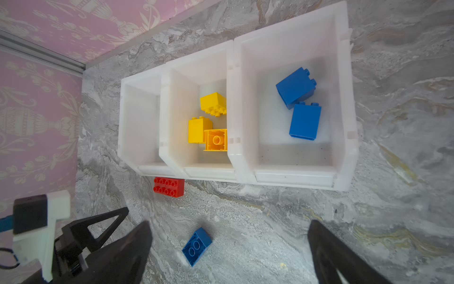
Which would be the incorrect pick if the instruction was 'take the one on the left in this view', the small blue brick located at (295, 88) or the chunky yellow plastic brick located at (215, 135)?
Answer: The small blue brick.
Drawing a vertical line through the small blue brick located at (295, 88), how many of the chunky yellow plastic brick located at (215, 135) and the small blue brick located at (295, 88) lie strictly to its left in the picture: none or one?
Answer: One.
